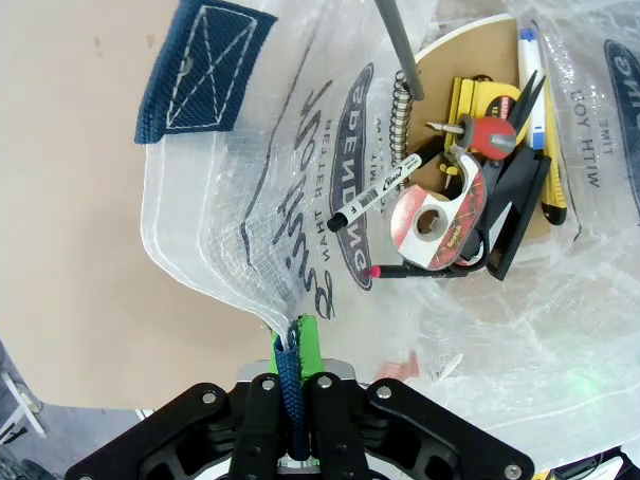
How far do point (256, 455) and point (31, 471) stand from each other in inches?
111.28

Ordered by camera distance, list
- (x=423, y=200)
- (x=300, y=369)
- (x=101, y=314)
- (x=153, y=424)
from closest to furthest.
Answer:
(x=153, y=424) < (x=300, y=369) < (x=423, y=200) < (x=101, y=314)

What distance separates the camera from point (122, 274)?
349 mm

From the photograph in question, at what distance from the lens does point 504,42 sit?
0.932 feet

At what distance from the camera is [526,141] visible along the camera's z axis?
295 mm

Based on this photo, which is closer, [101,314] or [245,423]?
[245,423]

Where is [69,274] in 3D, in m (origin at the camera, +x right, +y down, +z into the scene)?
(-0.266, 0.035, 0.347)

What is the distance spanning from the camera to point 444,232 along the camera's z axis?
10.58 inches

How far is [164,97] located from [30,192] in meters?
0.34

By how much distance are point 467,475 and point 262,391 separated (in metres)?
0.06

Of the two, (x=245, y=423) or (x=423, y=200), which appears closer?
(x=245, y=423)

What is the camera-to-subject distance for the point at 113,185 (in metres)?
0.32

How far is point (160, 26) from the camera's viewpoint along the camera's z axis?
28.3cm

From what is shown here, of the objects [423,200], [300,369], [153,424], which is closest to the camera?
[153,424]

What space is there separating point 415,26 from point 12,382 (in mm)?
2346

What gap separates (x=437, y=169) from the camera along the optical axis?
0.30 m

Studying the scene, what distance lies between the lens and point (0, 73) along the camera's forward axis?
27.7cm

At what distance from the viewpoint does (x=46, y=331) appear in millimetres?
366

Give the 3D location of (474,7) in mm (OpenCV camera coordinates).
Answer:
(136, -203, 275)

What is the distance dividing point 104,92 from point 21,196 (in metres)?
0.15

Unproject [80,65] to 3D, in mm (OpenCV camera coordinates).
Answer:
(-223, -168, 287)

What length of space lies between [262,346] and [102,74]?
0.31m

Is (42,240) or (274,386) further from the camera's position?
(42,240)
